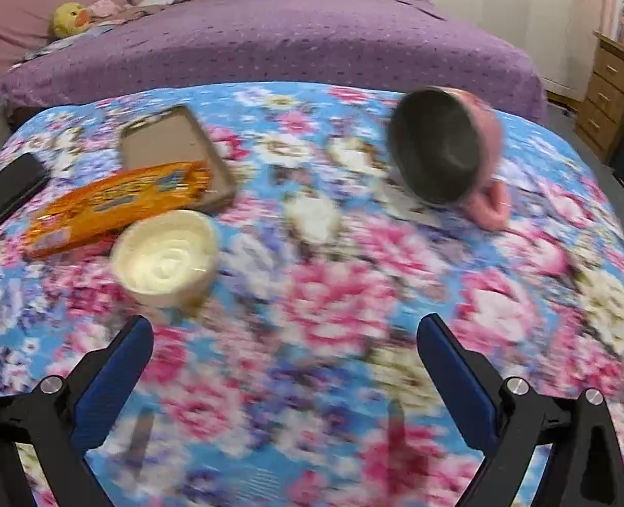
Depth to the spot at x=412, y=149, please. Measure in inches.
Its depth is about 8.4 inches.
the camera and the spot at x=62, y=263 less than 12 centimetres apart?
no
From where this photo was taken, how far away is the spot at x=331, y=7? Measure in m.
About 0.961 metres.
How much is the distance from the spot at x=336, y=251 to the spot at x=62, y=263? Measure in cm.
The distance is about 17.9 centimetres.
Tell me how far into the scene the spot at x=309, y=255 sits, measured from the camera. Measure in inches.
The camera is 7.1 inches from the spot at x=309, y=255.
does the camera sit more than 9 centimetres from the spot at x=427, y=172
yes
